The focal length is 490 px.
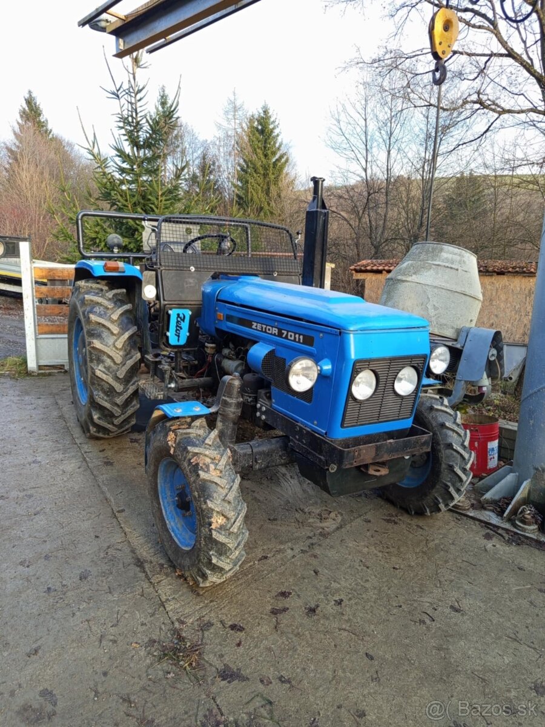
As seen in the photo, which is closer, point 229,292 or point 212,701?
point 212,701

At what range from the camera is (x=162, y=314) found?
12.0ft

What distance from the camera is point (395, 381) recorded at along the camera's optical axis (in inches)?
100.0

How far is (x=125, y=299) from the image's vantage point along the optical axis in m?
4.31

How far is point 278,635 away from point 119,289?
128 inches

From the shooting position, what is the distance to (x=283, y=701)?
74.1 inches

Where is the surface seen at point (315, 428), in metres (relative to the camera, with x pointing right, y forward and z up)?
(0.22, 2.51, -0.33)

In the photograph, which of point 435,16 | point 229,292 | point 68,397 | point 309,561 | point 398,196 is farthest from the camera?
point 398,196

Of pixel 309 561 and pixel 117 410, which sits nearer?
pixel 309 561

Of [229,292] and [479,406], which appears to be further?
[479,406]

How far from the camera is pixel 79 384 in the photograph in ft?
15.4

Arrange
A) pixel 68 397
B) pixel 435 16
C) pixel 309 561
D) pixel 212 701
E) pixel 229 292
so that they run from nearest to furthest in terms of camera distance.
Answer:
pixel 212 701 → pixel 309 561 → pixel 229 292 → pixel 435 16 → pixel 68 397

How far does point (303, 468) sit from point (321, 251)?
198 cm

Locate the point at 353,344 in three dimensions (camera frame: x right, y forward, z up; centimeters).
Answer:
(39, 233, 9)

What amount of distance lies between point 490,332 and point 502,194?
39.1 feet

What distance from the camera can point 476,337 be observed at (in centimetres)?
475

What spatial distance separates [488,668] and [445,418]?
1.41 metres

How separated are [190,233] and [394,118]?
16.7 m

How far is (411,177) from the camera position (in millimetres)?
17609

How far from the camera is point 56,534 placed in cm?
289

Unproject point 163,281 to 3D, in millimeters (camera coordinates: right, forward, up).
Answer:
(-807, 3604, 606)

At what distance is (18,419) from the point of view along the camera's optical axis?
4.76 m

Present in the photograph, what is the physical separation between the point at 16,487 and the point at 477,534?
314 cm
